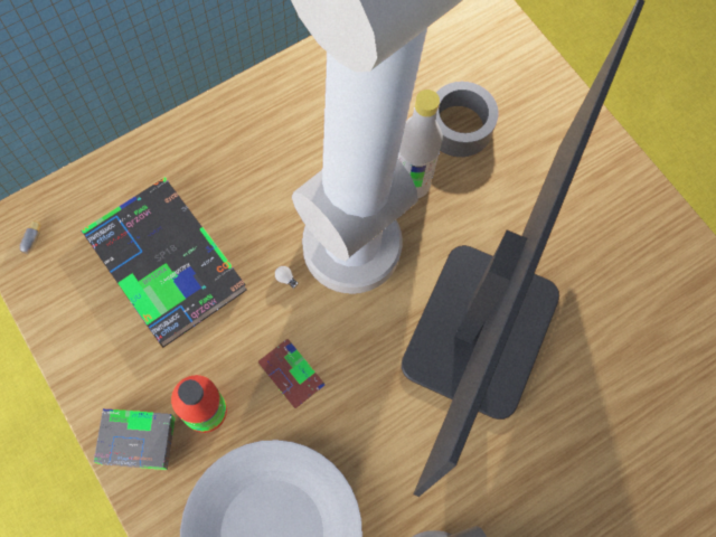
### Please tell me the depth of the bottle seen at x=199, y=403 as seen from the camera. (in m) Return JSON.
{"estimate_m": 1.011}

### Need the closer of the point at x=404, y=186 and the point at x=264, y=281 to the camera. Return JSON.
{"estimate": "point at x=404, y=186"}

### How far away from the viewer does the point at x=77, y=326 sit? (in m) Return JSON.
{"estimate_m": 1.157}

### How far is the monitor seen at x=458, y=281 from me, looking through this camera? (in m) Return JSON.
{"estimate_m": 1.186}

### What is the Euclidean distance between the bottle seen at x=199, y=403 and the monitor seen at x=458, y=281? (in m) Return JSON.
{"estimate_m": 0.410}

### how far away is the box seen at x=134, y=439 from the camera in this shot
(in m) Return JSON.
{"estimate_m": 1.077}

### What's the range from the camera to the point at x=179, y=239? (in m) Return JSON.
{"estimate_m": 1.181}

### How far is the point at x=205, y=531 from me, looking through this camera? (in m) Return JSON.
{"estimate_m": 1.057}

